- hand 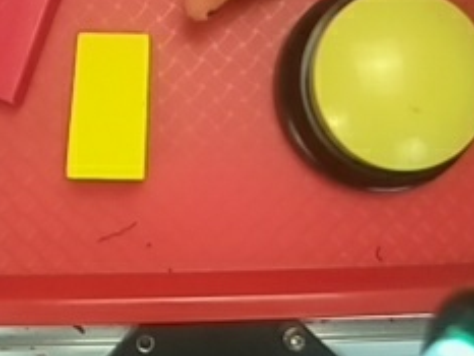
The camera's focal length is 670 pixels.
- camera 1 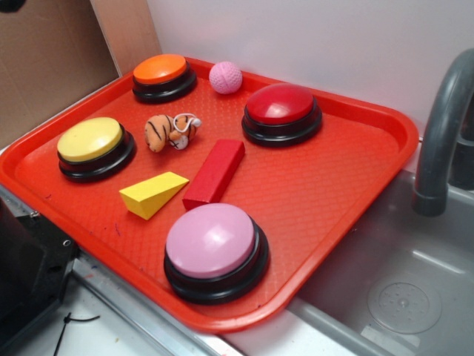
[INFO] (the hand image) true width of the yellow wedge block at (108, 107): 0.030 m
